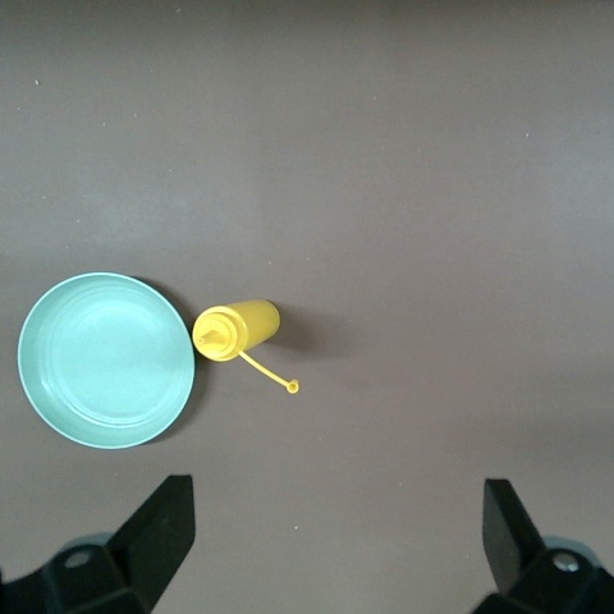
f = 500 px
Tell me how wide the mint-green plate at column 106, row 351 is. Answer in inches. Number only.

7.8

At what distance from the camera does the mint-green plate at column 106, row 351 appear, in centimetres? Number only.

56.5

